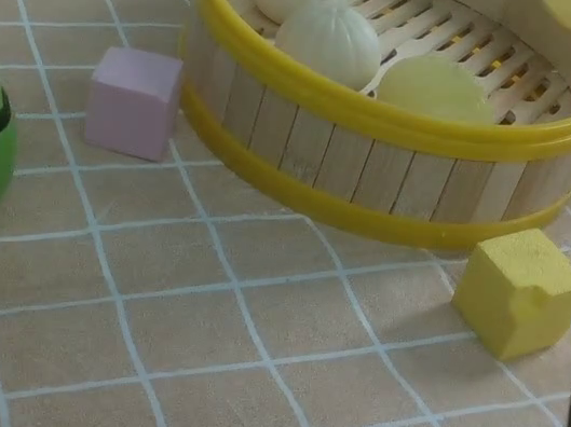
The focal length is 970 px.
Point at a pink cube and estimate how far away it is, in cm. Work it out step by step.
Pixel: (134, 83)
Opposite edges: (122, 152), (143, 51)
Span in pixels = sqrt((143 - 122)**2 + (152 - 51)**2) = 103 px
True span ~ 4.7 cm
Distance = focal length * true span / span in pixels = 970 * 4.7 / 103 = 44.3 cm
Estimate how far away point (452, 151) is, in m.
0.408
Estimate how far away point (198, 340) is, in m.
0.360
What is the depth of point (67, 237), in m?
0.387
